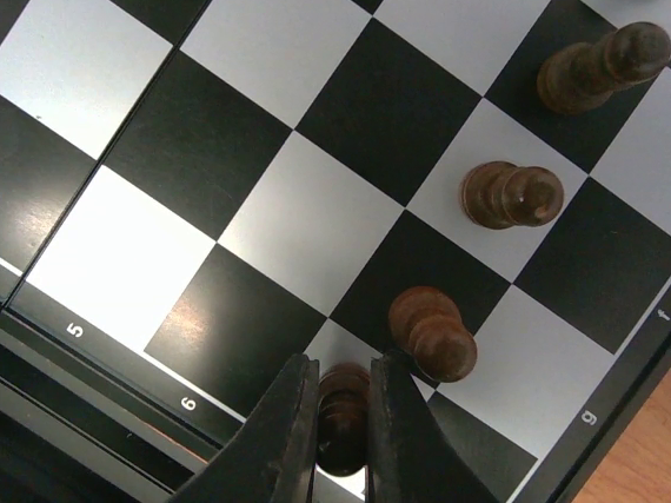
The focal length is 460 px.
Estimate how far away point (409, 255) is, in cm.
10.9
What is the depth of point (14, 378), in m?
0.143
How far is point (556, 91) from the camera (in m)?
0.102
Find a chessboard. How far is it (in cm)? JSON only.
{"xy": [225, 132], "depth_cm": 10.6}
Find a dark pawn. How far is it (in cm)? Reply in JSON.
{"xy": [583, 73], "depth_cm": 9.3}
